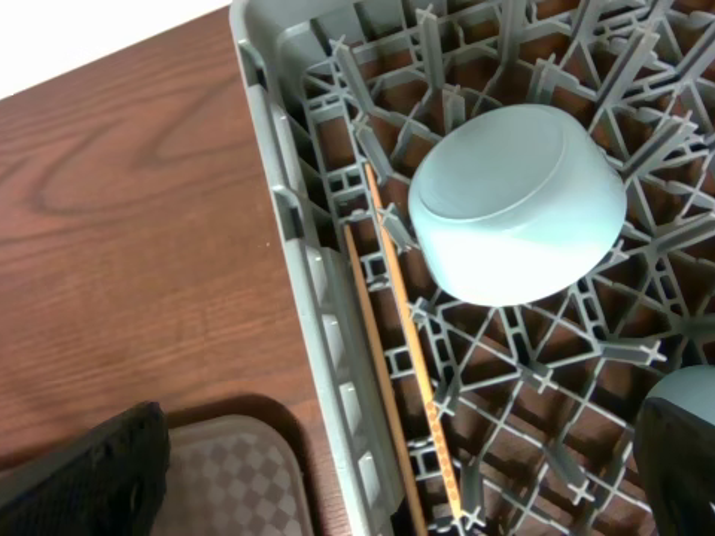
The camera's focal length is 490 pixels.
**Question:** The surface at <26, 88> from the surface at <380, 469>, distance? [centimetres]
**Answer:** Straight line: 44.7cm.

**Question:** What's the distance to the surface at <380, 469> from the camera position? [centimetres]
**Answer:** It's about 27.3cm away.

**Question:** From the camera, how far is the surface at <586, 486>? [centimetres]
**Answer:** It's roughly 29.4cm from the lens.

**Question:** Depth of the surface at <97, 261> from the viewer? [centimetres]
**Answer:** Somewhere near 40.7cm.

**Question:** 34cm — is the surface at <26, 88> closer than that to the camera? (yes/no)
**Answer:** No.

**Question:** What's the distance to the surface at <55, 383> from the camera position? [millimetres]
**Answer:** It's 401mm away.

